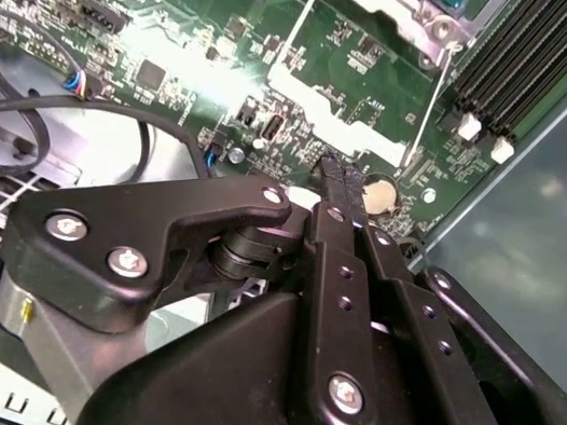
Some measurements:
closer one? point (416,266) / the cpu cover @ (402,15)
Tell me briefly. The cpu cover @ (402,15), I think.
Point (22,339) is it farther from camera than point (250,231)? Answer yes or no. no
Need to know if point (313,368) is further from the camera than point (428,177). Answer yes or no. no
